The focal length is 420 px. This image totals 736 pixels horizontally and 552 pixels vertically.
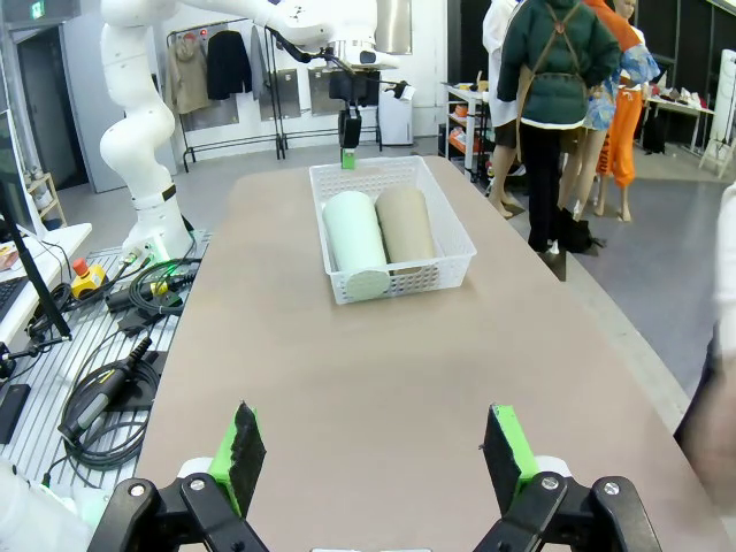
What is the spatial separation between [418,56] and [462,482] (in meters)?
4.028

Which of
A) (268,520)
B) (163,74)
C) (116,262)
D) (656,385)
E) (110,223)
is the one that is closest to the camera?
(268,520)

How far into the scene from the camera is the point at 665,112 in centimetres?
405.0

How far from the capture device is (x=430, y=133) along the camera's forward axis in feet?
13.199

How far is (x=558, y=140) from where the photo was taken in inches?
73.27

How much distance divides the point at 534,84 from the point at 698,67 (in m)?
4.699

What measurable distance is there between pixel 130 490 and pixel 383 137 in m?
4.066

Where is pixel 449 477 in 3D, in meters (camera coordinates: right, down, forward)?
(0.075, 0.178, 0.370)

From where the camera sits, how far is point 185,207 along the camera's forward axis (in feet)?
9.733

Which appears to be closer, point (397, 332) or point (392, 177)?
point (397, 332)

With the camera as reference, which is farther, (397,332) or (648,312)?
(648,312)

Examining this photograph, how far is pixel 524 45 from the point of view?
1586 millimetres

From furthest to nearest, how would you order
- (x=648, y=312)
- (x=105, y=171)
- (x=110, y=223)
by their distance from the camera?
(x=105, y=171)
(x=110, y=223)
(x=648, y=312)

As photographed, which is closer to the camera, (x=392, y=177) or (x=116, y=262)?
(x=392, y=177)

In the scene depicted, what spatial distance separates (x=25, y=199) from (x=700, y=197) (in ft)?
15.614

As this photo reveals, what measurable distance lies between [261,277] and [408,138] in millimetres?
3564

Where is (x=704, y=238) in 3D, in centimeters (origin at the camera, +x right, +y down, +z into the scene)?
(255.7, -41.2, 245.5)

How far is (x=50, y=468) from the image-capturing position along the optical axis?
453mm

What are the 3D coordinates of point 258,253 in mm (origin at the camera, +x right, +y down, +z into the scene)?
(-203, -70, 732)

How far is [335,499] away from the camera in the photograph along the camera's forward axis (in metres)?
0.358

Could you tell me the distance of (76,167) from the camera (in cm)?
404.7

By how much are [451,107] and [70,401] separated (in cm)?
343.1

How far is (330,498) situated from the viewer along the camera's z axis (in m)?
0.359
